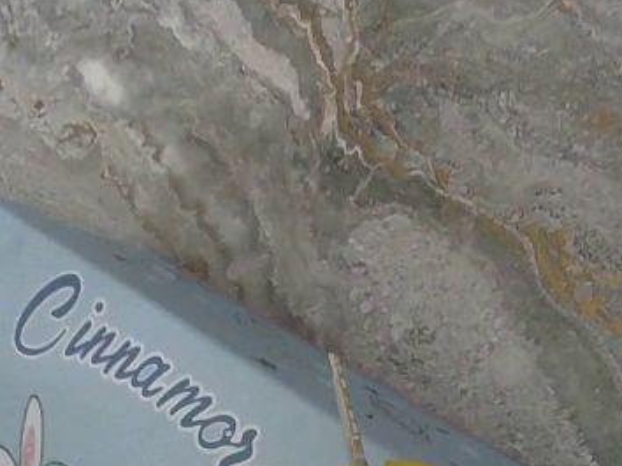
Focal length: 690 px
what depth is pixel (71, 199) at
28.1 cm
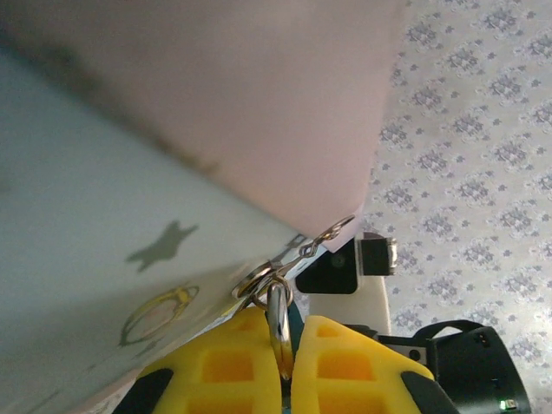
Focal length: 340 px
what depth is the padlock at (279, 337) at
7.5 cm
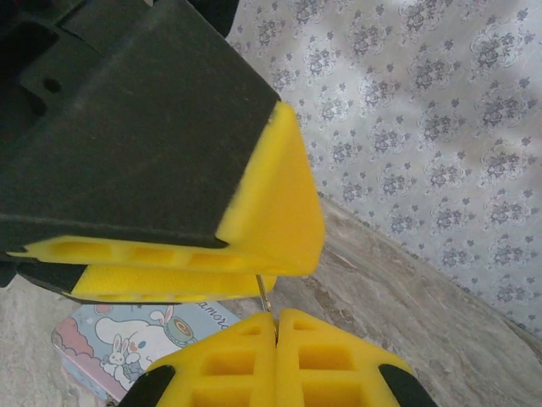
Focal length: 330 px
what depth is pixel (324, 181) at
63.7 cm
